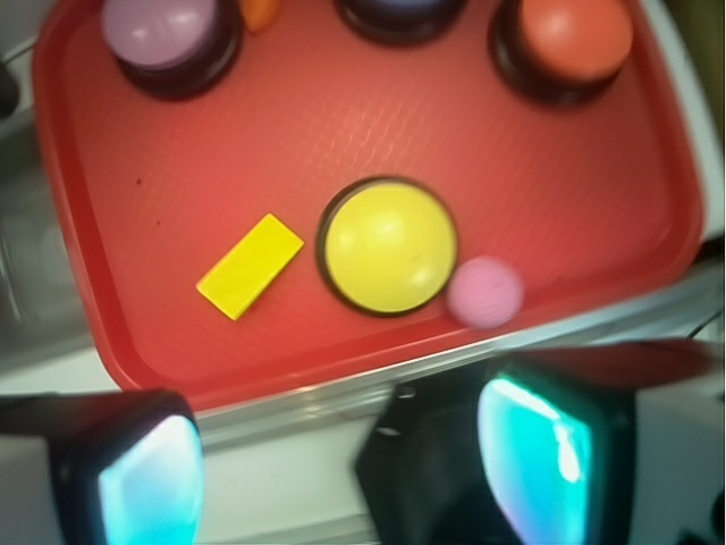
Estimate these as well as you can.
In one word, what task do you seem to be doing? Manipulation
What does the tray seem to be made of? Textured plastic
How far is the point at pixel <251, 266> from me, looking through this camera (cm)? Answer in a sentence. In camera coordinates, the point at pixel <251, 266> has a depth of 22.6 centimeters.
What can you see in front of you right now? I see a red tray holding several round, coloured push buttons with dark bases, a yellow block and a pink ball, with my gripper's fingers at the bottom of the view.
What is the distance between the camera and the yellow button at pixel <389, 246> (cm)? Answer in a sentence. From where the picture was taken, the yellow button at pixel <389, 246> is about 20.4 centimeters away.
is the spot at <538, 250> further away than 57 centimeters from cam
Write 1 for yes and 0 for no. 0
